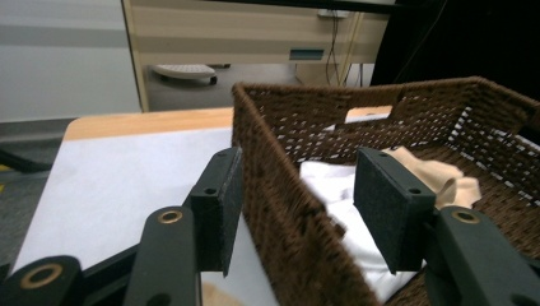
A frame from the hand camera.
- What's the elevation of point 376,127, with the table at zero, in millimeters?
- Its height is 61 mm.
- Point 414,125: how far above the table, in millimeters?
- It's 59 mm up.
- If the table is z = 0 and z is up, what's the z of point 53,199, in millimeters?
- It's 0 mm up.
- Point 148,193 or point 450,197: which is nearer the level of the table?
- Point 148,193 is lower.
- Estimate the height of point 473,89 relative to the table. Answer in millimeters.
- It's 113 mm up.
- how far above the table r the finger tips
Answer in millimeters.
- The tips are 163 mm up.
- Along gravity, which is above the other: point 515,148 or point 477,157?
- Point 515,148 is higher.
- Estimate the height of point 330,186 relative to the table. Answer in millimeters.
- Its height is 31 mm.
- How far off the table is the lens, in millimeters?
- The camera is at 232 mm.
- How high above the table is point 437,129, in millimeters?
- It's 46 mm up.
